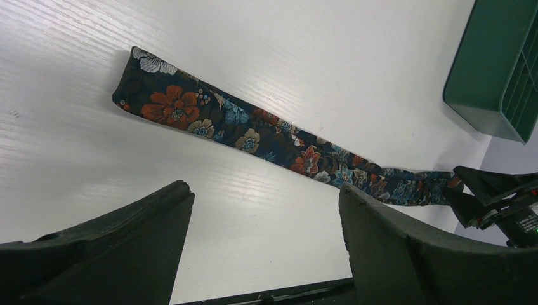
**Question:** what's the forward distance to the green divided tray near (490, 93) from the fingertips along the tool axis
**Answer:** Roughly 0.249 metres.

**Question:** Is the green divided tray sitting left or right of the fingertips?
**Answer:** It's right for the green divided tray.

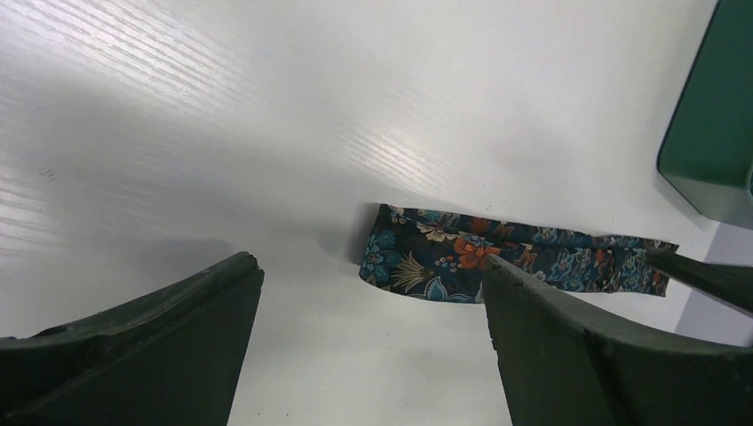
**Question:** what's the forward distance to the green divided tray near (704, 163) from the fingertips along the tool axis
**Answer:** Roughly 0.218 metres.

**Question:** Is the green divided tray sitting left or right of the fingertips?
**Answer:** It's right for the green divided tray.

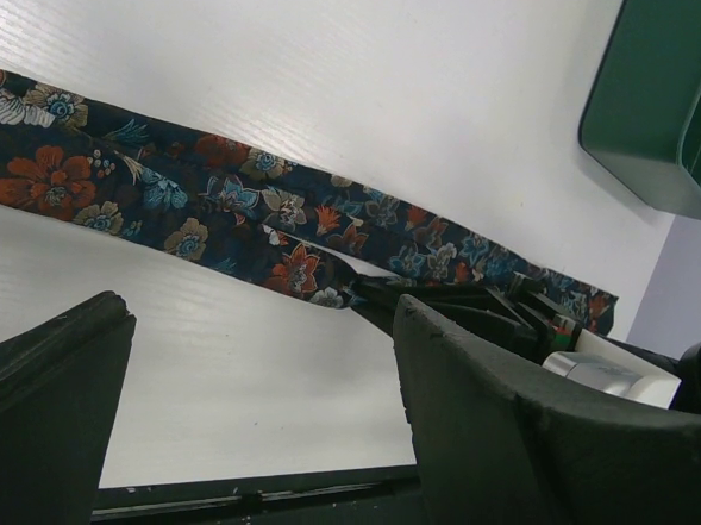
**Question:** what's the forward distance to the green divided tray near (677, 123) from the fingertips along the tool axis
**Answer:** Roughly 0.257 metres.

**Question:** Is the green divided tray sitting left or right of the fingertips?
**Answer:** It's right for the green divided tray.

